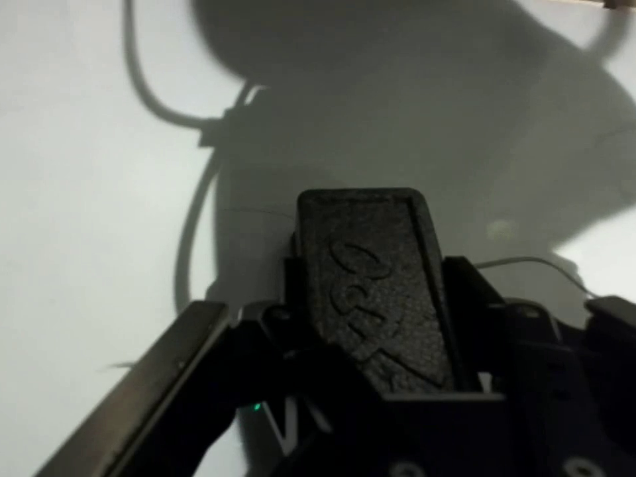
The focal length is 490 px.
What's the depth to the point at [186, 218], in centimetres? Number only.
22.4
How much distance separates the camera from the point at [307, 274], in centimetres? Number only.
14.9
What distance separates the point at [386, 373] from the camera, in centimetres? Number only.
13.7
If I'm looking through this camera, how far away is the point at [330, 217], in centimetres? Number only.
17.2
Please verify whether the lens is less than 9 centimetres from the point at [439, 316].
no
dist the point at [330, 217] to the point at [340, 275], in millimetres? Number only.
25
